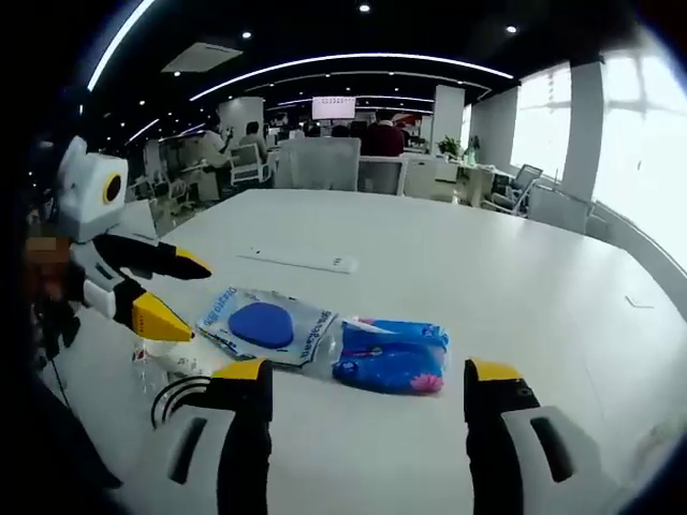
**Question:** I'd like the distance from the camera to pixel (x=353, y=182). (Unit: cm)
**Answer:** 111.1

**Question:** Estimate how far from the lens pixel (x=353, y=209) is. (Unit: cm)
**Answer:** 80.3

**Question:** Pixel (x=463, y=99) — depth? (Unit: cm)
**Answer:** 389.5

